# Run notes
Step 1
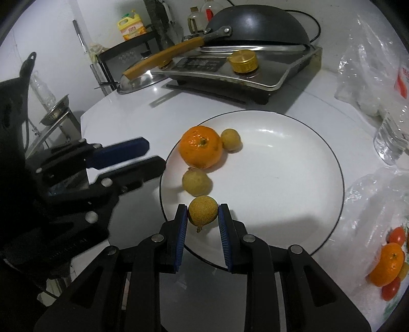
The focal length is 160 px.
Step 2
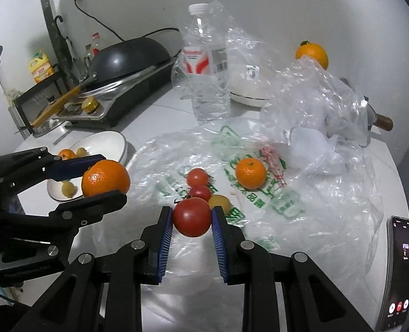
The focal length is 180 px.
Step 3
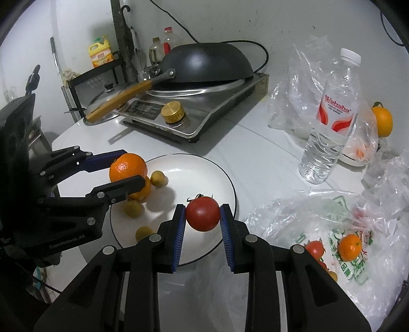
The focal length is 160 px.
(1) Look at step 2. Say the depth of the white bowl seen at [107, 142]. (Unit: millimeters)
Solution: 318mm, roughly.
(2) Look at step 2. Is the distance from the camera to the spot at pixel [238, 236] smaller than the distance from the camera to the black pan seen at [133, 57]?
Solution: yes
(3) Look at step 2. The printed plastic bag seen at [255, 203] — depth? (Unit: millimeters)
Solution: Close to 211mm.
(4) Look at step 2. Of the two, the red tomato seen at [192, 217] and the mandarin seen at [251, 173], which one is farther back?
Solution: Looks like the mandarin.
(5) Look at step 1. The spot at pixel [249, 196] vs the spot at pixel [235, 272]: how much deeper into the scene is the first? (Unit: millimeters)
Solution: By about 79mm.
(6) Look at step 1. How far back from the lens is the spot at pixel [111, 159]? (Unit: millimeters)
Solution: The camera is 120mm from the spot at pixel [111, 159].
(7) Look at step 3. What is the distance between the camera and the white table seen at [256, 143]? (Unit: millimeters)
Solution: The white table seen at [256, 143] sits about 315mm away.
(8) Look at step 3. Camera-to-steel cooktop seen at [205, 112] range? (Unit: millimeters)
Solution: Looks like 265mm.
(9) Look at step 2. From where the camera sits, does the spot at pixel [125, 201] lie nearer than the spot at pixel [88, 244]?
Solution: yes
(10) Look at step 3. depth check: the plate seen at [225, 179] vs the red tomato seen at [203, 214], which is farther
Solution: The plate, by depth.
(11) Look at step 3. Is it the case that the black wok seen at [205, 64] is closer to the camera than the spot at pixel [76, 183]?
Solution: no
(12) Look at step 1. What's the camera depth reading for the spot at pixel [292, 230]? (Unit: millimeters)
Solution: Somewhere near 111mm.
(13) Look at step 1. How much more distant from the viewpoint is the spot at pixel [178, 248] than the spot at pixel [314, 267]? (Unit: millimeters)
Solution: Roughly 28mm farther from the camera.
